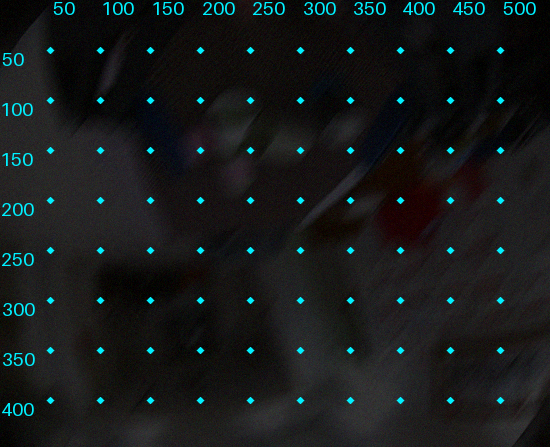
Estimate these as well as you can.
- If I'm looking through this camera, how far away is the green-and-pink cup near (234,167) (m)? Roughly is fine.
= 0.39
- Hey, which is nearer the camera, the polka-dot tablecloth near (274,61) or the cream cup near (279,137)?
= polka-dot tablecloth
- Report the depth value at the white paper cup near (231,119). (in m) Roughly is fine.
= 0.30
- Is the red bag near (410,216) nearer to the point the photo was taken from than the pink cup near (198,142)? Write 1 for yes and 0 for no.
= 0
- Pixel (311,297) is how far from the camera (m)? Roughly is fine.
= 2.50
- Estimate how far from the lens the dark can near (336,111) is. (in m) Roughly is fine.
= 0.26
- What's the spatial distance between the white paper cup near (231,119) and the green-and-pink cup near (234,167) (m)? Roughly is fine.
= 0.10
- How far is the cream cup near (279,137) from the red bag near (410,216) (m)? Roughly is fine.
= 0.92
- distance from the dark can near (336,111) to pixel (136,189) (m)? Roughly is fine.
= 0.48
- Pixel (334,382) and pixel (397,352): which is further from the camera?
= pixel (334,382)
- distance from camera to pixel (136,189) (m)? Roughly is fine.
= 0.44
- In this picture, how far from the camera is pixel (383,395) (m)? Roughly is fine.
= 1.36
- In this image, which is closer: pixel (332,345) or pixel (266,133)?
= pixel (266,133)
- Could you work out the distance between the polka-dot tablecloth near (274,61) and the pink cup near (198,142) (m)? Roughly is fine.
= 0.18
